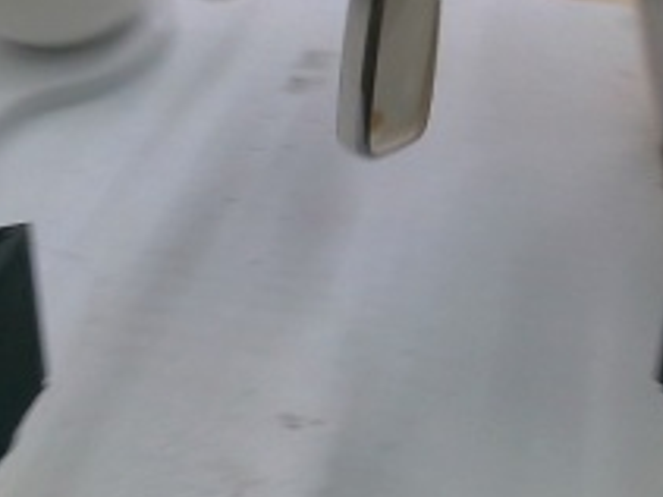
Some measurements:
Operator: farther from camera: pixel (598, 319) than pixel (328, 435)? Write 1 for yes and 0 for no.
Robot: 1
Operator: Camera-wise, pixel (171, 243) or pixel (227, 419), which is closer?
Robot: pixel (227, 419)
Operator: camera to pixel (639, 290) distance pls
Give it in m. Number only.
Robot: 0.333
